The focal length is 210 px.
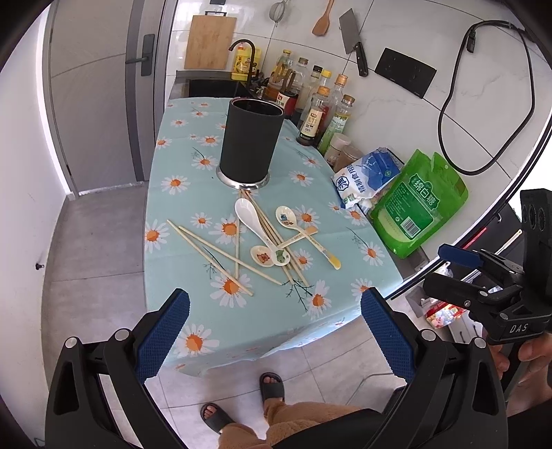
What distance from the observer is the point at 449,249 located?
184mm

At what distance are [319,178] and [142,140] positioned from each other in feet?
4.42

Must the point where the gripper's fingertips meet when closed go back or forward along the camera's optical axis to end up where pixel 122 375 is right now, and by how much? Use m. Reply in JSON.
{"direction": "back", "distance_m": 0.087}

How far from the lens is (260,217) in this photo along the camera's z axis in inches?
15.52

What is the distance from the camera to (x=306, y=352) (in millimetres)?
1085

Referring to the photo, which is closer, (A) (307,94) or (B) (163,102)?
(A) (307,94)

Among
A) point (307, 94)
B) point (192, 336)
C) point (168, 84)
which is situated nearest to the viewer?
point (192, 336)

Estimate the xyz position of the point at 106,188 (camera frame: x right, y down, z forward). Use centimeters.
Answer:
(-142.6, -35.8, 133.0)

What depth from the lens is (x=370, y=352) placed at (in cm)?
117.0

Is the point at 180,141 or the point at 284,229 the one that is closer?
the point at 284,229

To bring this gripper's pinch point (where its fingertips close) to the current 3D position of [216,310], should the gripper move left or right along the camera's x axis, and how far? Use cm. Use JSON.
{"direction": "left", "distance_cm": 8.3}

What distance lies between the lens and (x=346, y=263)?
15.10 inches

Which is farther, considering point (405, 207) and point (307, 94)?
point (307, 94)

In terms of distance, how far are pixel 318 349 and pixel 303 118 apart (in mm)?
1194

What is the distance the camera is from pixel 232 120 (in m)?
0.34

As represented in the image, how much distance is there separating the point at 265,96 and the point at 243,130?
612 mm

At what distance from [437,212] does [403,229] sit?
0.289 ft

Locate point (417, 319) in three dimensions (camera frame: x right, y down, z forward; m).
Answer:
(1.159, 0.727, 1.368)

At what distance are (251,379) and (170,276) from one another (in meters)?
0.94

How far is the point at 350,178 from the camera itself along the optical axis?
1.611ft

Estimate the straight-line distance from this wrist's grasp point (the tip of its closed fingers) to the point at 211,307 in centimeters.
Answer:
18.2

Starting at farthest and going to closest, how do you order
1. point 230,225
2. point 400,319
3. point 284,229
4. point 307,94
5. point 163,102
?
point 163,102
point 307,94
point 284,229
point 230,225
point 400,319

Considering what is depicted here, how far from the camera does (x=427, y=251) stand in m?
0.40

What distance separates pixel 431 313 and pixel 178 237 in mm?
1810

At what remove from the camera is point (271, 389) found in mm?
852

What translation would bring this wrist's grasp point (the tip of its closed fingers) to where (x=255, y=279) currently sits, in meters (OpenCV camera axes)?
(-0.033, 0.038, 0.187)

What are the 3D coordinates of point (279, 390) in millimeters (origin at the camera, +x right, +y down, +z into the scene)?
(13, 801, 858)
